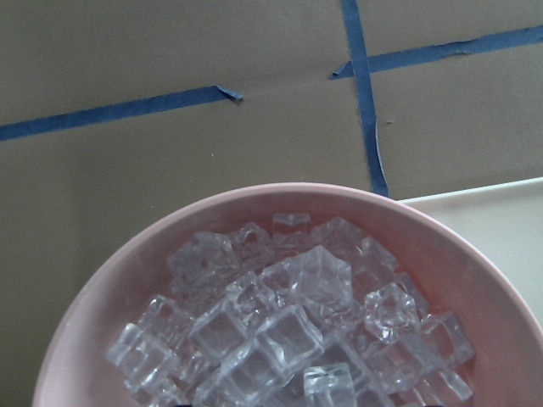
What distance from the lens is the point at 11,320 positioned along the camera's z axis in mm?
261

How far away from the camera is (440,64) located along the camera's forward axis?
0.255m

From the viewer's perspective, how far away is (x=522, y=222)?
9.84 inches

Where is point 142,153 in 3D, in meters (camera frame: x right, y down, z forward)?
(-0.085, -0.032, 0.258)

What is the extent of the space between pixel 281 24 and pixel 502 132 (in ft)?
0.528

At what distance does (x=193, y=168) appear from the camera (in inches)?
10.13

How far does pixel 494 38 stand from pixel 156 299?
266 mm

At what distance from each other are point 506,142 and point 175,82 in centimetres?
22.0

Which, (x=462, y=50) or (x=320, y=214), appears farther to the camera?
(x=462, y=50)

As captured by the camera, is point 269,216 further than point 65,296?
No

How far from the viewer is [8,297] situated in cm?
26.1

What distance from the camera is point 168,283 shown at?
22.1 centimetres

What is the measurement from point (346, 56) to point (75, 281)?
0.232m

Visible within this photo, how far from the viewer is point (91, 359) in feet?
0.663

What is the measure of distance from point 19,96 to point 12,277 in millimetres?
121

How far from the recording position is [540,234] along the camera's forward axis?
0.818 feet

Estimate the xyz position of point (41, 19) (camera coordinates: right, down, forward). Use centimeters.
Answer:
(-15.3, -12.1, 25.9)

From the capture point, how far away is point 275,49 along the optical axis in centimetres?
25.6

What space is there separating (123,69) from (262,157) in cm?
10.9

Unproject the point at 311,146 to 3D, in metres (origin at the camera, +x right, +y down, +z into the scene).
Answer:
(0.026, -0.036, 0.255)

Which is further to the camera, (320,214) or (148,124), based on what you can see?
(148,124)
